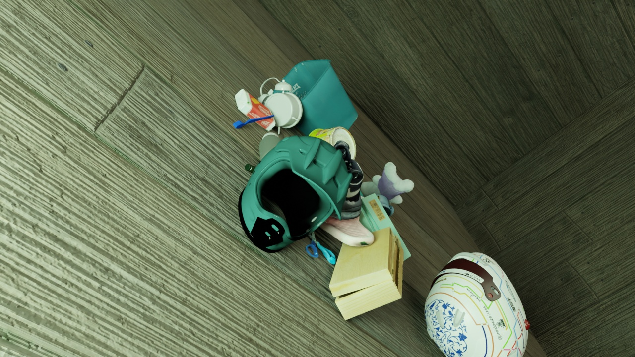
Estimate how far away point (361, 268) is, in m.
0.93
